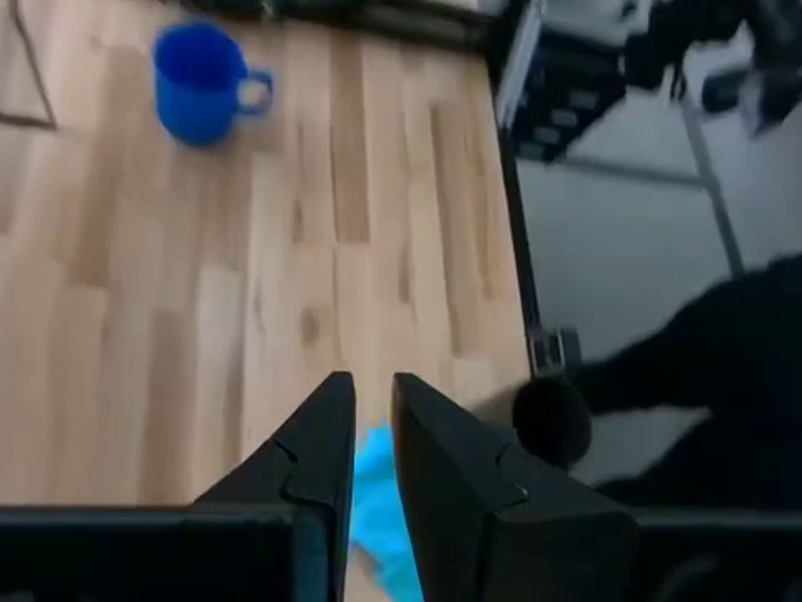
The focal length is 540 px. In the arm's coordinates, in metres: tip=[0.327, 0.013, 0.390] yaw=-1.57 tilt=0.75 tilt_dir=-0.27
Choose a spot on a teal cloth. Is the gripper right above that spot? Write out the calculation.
Teal cloth: at (378, 532)
Where the gripper would land: (230, 490)
Gap right in the picture ≈ 0.132 m
Gap up in the picture ≈ -0.036 m
Picture right, in the arm's axes = (cos(yaw), sin(yaw)) = (cos(-1.57), sin(-1.57)) = (0.001, -1.000)
Picture up, in the arm's axes = (-sin(yaw), cos(yaw)) = (1.000, 0.001)
Move = gap right × picture right + gap up × picture up = 0.132 × (0.001, -1.000) + (-0.036) × (1.000, 0.001) = (-0.036, -0.132) m
New position = tip + move = (0.327, 0.013) + (-0.036, -0.132) = (0.291, -0.119) m
Distance to move = √((-0.036)² + (-0.132)²) = 0.137 m
Lined up (within 0.02 m)? 0.137 ≥ 0.02, so no
